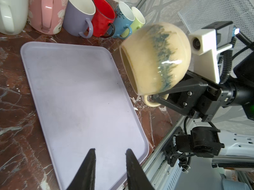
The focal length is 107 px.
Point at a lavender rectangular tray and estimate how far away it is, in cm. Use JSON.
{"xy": [75, 98], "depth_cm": 28.2}
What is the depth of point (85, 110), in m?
0.286
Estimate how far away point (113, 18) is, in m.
0.363
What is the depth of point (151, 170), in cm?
34.7
